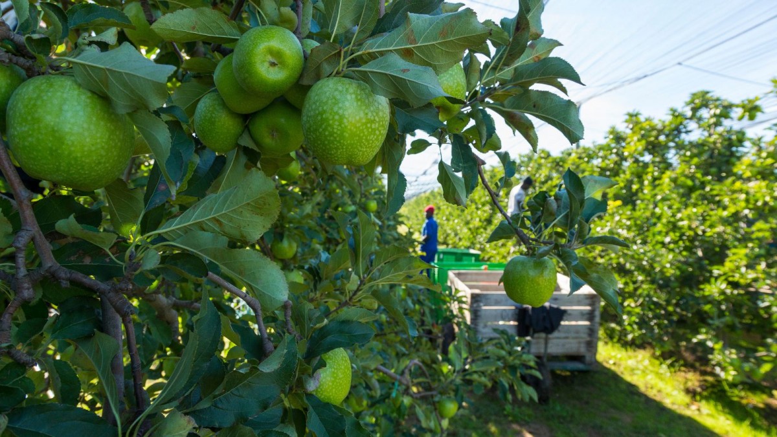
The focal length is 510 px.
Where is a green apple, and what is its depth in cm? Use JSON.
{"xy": [68, 133], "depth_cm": 32.2}
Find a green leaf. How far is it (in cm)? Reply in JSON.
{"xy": [430, 39], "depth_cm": 35.1}
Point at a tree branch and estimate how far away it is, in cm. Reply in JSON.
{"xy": [500, 209], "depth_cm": 50.2}
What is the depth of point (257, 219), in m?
0.35
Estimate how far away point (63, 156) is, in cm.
32.5
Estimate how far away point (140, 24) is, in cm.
45.5
